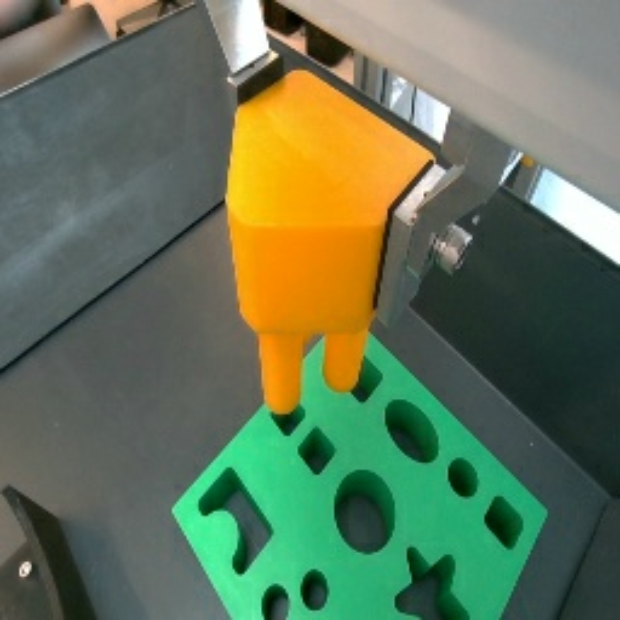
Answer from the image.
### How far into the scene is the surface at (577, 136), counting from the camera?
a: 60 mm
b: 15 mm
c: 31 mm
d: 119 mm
a

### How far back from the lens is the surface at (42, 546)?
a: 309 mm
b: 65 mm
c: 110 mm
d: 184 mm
a

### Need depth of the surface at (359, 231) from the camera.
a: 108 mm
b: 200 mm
a

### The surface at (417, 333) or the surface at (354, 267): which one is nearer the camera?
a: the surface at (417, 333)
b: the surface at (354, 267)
b

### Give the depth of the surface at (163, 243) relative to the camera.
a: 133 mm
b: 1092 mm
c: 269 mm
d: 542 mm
d

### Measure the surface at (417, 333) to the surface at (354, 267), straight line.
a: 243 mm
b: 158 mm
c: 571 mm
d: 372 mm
d

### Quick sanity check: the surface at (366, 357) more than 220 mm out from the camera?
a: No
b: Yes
b

